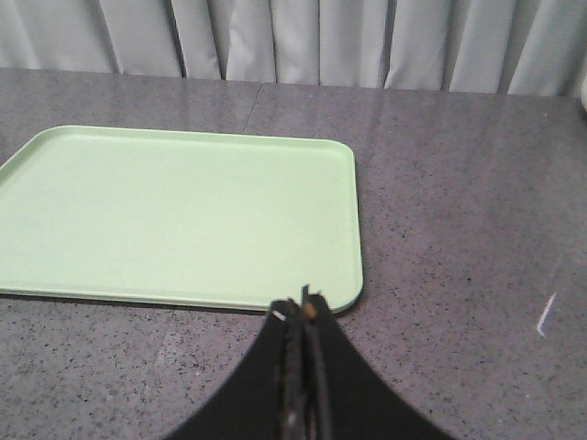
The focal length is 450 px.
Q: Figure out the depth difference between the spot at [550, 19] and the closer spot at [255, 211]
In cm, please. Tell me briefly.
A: Around 17.4 centimetres deeper.
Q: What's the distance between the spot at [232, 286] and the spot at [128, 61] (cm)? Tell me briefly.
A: It's about 51.2 centimetres.
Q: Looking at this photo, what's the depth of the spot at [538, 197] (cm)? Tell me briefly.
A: Around 47.2 centimetres.
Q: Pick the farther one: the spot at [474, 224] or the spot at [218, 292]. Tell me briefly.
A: The more distant is the spot at [474, 224].
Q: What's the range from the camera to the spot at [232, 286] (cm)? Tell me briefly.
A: The depth is 36.3 centimetres.
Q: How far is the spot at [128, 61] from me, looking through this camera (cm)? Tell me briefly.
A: About 72.3 centimetres.
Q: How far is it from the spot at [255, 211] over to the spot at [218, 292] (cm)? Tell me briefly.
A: I get 10.7 centimetres.
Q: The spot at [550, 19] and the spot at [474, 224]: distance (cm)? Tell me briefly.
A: My estimate is 36.9 centimetres.
